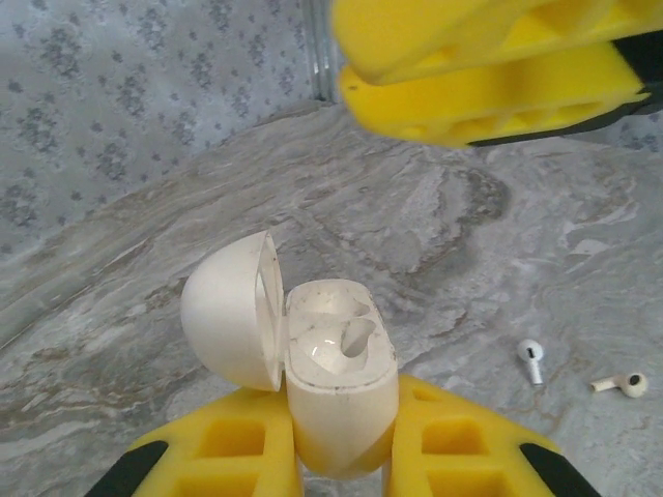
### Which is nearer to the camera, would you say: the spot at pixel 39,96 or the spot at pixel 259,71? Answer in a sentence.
For the spot at pixel 39,96 versus the spot at pixel 259,71, closer to the camera is the spot at pixel 39,96.

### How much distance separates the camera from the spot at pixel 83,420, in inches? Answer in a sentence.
The distance from the camera to the spot at pixel 83,420 is 10.6 inches.

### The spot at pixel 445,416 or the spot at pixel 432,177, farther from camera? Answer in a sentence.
When the spot at pixel 445,416 and the spot at pixel 432,177 are compared by camera distance, the farther is the spot at pixel 432,177.

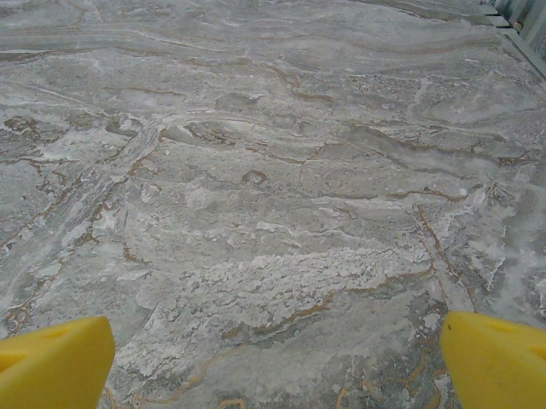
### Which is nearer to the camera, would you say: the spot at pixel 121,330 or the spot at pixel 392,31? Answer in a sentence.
For the spot at pixel 121,330 versus the spot at pixel 392,31, closer to the camera is the spot at pixel 121,330.

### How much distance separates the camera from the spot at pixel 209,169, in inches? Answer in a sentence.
The distance from the camera to the spot at pixel 209,169 is 8.1 inches.

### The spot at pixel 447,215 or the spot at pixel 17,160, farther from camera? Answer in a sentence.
When the spot at pixel 447,215 and the spot at pixel 17,160 are compared by camera distance, the farther is the spot at pixel 17,160.

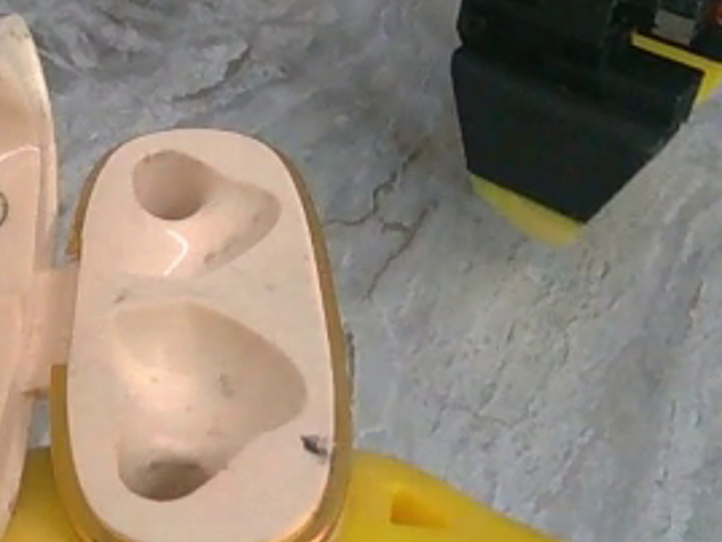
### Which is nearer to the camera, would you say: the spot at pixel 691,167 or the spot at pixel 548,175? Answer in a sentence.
For the spot at pixel 691,167 versus the spot at pixel 548,175, closer to the camera is the spot at pixel 548,175.

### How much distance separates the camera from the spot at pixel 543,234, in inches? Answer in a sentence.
The distance from the camera to the spot at pixel 543,234 is 12.3 inches.

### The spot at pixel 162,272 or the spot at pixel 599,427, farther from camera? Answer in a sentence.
When the spot at pixel 162,272 and the spot at pixel 599,427 are compared by camera distance, the farther is the spot at pixel 599,427.

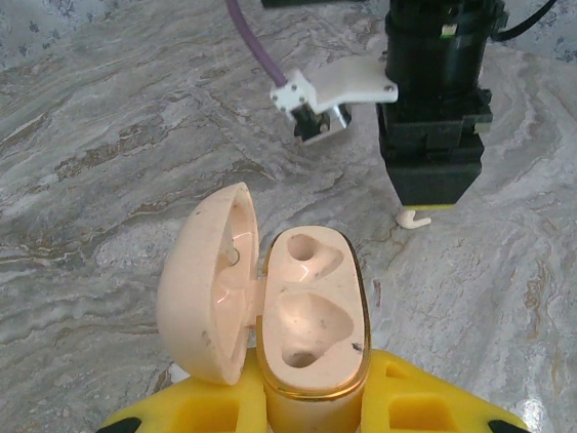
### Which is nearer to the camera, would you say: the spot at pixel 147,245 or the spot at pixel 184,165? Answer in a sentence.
For the spot at pixel 147,245 versus the spot at pixel 184,165, closer to the camera is the spot at pixel 147,245.

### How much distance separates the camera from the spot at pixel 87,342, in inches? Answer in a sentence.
The distance from the camera to the spot at pixel 87,342 is 10.8 inches.

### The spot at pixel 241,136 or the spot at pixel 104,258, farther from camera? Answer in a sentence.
When the spot at pixel 241,136 and the spot at pixel 104,258 are compared by camera distance, the farther is the spot at pixel 241,136.

